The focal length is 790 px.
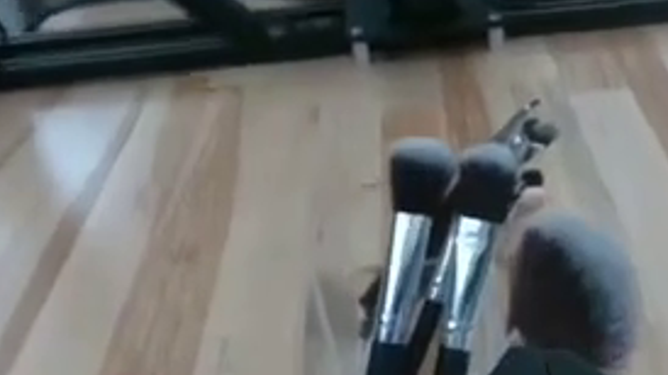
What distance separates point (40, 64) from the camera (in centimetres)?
66.7

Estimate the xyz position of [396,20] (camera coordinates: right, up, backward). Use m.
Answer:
(0.050, 0.128, -0.621)

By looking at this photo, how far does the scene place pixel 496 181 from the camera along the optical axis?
0.26 meters

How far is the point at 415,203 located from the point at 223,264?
7.47 inches

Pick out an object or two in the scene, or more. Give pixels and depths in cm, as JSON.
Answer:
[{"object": "brushes", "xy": [452, 264], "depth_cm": 25.7}]

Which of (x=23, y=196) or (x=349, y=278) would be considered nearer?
(x=349, y=278)

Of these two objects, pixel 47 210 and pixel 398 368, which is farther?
pixel 47 210

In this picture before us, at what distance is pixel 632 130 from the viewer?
1.575 ft

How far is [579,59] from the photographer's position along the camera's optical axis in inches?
22.52

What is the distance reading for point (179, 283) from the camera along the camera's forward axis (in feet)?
1.40

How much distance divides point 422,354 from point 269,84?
383mm

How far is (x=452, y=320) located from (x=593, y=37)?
415mm

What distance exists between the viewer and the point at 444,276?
25.7 centimetres

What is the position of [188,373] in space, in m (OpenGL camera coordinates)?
(-0.064, -0.085, -0.369)

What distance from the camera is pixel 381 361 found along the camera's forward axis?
10.21 inches

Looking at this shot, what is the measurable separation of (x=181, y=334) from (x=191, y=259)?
60mm

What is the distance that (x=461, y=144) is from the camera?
49.8cm

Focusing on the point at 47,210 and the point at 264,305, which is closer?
the point at 264,305
